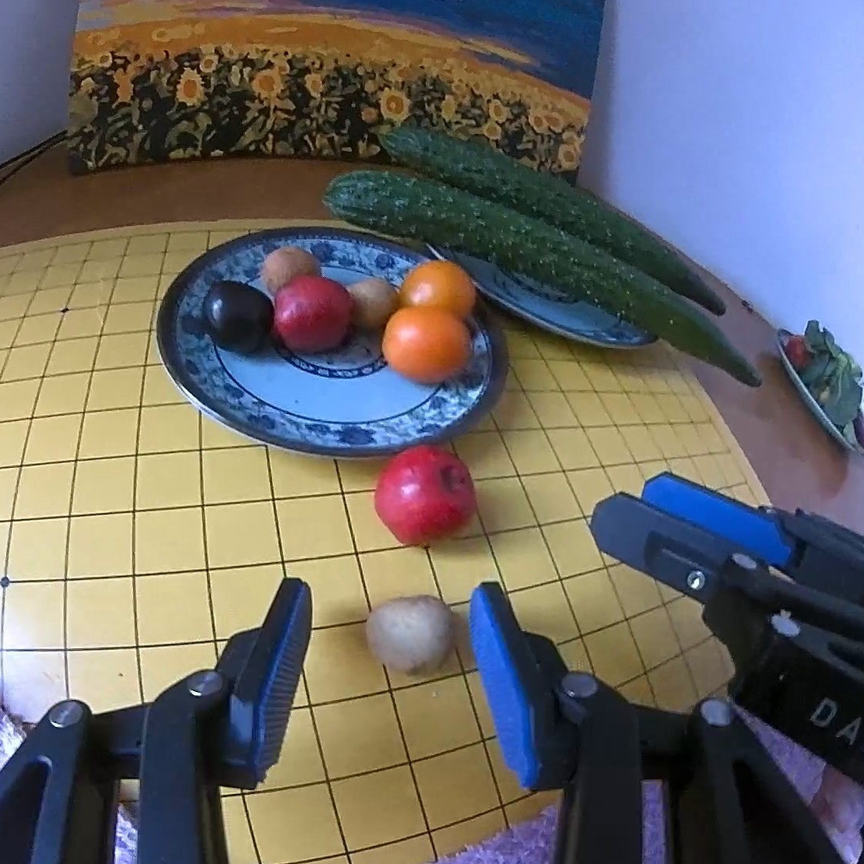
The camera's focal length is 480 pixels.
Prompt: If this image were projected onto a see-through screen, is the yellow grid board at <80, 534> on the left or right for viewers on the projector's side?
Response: left

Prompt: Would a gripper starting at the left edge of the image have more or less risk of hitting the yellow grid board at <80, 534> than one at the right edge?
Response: more

